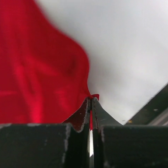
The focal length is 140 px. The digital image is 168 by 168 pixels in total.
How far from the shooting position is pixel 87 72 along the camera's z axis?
165mm

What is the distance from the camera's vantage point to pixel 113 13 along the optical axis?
131mm

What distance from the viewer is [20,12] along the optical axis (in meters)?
0.147

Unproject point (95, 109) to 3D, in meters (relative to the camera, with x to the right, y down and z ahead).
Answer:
(0.009, 0.019, 0.103)

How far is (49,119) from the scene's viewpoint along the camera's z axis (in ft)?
0.669

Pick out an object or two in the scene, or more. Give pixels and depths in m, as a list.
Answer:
- napkin (28, 70): 0.174 m

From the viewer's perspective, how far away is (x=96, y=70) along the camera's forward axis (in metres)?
0.165

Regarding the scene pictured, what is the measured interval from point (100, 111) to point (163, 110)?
0.478 feet

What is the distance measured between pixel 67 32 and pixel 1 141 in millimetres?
137

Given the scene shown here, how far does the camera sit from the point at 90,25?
14.1cm

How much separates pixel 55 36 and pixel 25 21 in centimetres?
3.6

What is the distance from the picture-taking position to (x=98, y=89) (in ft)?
0.582

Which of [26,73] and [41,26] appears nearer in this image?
[41,26]

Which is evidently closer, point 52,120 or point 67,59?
point 67,59

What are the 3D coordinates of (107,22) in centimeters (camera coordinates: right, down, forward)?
(2.4, -6.2, 13.7)

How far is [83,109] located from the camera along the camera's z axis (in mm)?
105

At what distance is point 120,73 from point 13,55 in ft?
0.435

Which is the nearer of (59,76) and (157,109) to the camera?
(59,76)
